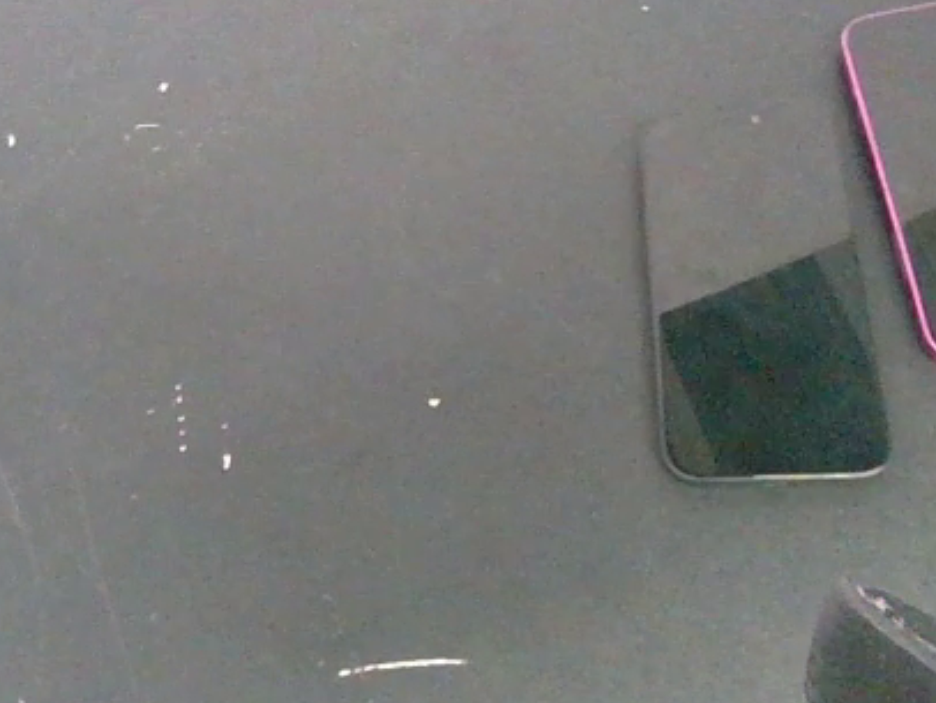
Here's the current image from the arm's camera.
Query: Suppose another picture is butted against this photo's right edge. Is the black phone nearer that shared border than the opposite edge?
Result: yes
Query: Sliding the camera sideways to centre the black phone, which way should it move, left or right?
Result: right
